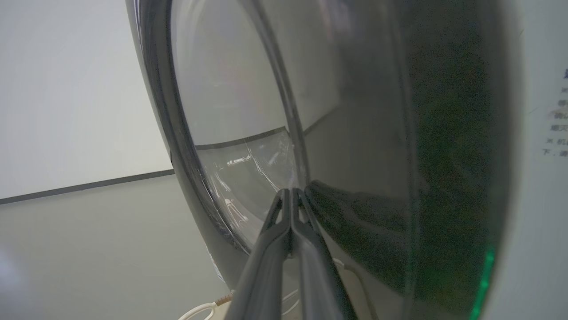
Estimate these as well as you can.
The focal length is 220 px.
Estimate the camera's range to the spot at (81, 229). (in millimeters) 1007 mm.
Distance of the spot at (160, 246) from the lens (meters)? 0.818 m.
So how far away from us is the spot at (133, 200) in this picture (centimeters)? 124.2 cm.
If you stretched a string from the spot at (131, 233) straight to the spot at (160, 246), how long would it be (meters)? 0.219 m.
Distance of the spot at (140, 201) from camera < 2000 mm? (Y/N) Y.
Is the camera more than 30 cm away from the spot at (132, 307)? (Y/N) Y.
